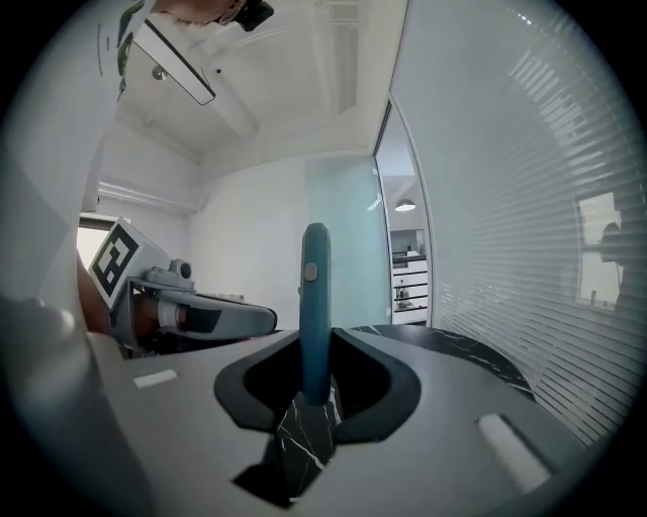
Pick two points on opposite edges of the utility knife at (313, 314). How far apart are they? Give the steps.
Actual span ≈ 1.9 cm
Edges: (299, 314), (331, 314)
Span in the image = 331 - 299 = 32 px
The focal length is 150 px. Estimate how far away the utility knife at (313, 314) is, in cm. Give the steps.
Depth = focal length * actual span / span in the image = 150 * 1.9 / 32 = 8.9 cm
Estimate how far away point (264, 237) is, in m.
1.99
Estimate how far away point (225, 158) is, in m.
2.18
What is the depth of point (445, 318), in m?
0.68
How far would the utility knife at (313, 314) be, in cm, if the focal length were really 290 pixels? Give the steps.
Depth = focal length * actual span / span in the image = 290 * 1.9 / 32 = 17.2 cm
